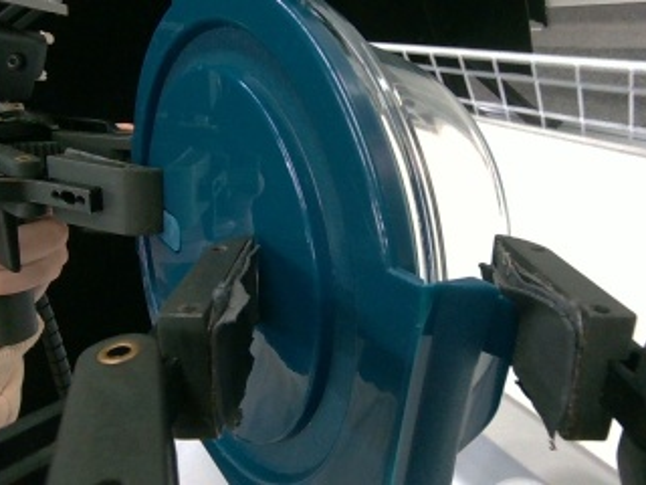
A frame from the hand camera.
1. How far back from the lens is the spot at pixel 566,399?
65 millimeters
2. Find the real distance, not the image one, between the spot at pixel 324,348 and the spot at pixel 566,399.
41 millimeters
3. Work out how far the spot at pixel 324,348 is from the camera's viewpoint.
83 millimeters
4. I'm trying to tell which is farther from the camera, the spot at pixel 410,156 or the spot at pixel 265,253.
The spot at pixel 265,253
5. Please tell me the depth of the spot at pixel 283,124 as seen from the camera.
87 millimeters
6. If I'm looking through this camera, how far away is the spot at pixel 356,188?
73 millimeters
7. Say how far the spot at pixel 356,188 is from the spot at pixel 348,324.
24 millimeters
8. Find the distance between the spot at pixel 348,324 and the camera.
78 millimeters
